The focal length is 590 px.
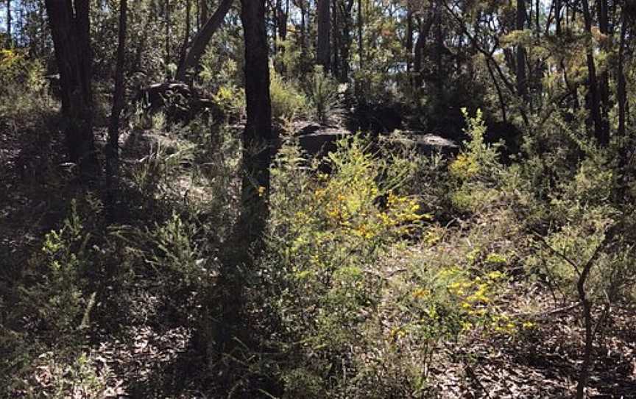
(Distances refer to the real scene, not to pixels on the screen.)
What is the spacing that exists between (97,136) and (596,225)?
21.1ft

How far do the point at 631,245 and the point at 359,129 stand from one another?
5.33 metres

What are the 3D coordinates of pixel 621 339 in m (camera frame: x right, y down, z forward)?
(2.32, 1.07, 4.52)

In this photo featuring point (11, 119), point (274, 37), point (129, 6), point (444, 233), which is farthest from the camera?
point (274, 37)

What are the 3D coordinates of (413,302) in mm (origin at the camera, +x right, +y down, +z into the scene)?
(586, 636, 3639)

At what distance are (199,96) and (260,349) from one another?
6.85m

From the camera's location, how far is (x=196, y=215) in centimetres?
445

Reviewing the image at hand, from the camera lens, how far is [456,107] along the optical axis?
37.5 feet

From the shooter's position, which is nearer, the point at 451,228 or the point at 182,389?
the point at 182,389

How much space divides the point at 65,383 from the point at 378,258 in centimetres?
216

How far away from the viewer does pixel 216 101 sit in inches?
372

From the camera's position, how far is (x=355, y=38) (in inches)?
1009

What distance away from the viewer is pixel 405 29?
26531mm

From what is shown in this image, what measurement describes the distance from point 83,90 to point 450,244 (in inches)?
205

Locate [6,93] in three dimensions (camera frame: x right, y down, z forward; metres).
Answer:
(-4.47, -1.53, 8.51)

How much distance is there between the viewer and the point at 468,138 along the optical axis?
10273 millimetres

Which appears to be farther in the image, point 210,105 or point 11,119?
point 210,105

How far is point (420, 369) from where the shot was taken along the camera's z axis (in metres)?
3.50

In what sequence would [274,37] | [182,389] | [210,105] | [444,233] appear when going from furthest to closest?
1. [274,37]
2. [210,105]
3. [444,233]
4. [182,389]

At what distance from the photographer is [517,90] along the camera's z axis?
10.6 meters

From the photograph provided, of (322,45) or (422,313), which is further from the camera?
(322,45)

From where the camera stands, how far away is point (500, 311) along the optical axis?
4621 mm

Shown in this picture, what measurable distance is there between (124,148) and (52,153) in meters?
0.87
